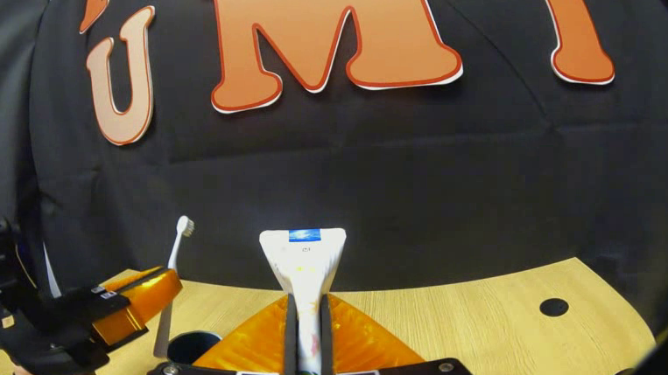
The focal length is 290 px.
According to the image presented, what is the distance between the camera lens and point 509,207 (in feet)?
1.135

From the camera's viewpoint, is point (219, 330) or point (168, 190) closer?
point (219, 330)

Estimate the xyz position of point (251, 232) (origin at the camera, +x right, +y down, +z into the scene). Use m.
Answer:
(-0.137, 0.088, 0.454)

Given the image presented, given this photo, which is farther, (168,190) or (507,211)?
(168,190)

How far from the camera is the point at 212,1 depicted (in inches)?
12.63

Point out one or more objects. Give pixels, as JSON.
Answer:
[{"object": "toothpaste", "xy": [303, 264]}]

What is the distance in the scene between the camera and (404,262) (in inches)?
16.15

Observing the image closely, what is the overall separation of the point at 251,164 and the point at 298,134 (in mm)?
95

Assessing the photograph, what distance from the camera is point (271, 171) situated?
1.326 ft

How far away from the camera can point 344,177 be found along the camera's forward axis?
38.2 centimetres

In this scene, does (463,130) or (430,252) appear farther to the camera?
(430,252)

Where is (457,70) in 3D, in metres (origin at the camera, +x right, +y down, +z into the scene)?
(0.156, -0.160, 0.294)

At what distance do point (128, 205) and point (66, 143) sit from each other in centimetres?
34.3

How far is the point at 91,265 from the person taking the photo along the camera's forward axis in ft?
1.987

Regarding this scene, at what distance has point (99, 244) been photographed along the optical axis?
0.592 m

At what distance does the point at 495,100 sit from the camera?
300mm

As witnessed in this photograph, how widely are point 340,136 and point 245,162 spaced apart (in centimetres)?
15.3

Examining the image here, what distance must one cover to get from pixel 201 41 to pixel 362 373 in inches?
18.99
